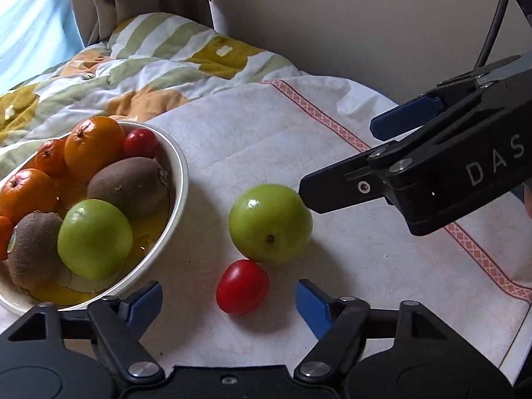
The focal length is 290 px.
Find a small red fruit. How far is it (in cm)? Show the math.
Pixel: (243, 284)
Endpoints: (224, 311), (258, 266)
Apparent span = sqrt((258 - 224)**2 + (311 - 266)**2) = 56 px
Actual span ~ 3.5 cm
Depth = focal length * actual span / apparent span = 290 * 3.5 / 56 = 18.1 cm
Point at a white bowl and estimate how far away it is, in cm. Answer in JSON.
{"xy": [16, 300], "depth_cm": 16.4}
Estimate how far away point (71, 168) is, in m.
0.226
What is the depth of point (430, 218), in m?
0.061
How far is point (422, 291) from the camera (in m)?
0.178
